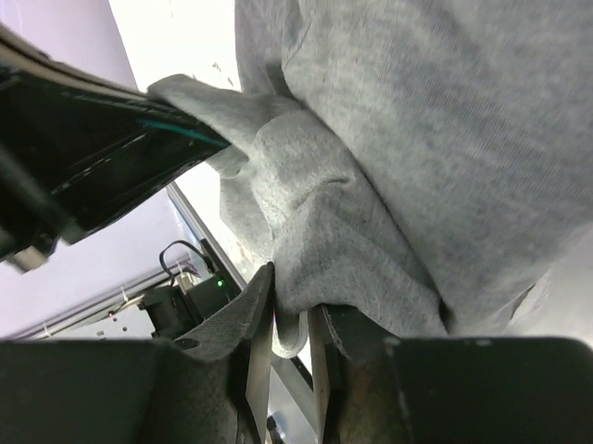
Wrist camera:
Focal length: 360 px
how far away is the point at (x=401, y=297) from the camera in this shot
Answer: approx. 12 centimeters
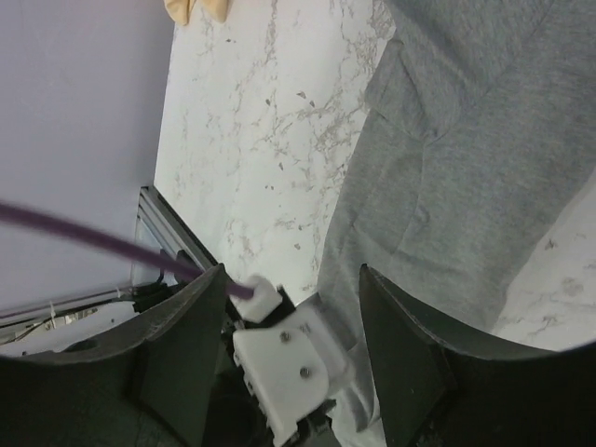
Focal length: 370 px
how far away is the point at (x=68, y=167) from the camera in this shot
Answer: approx. 69 centimeters
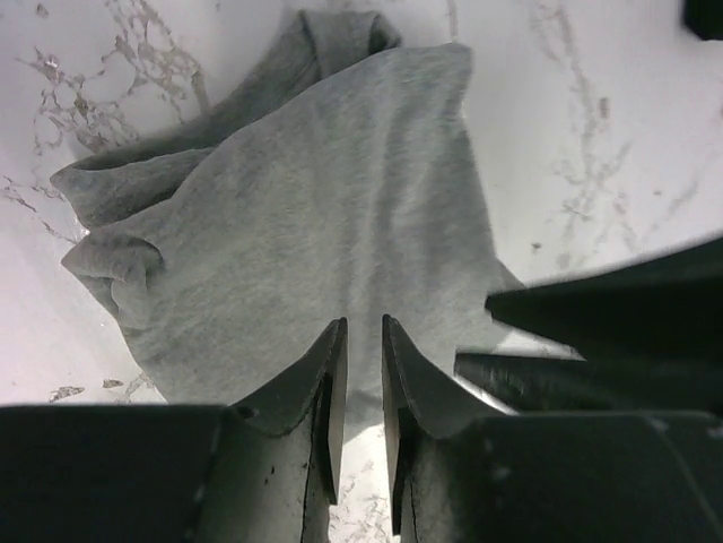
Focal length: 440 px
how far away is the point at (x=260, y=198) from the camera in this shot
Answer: approx. 17 centimeters
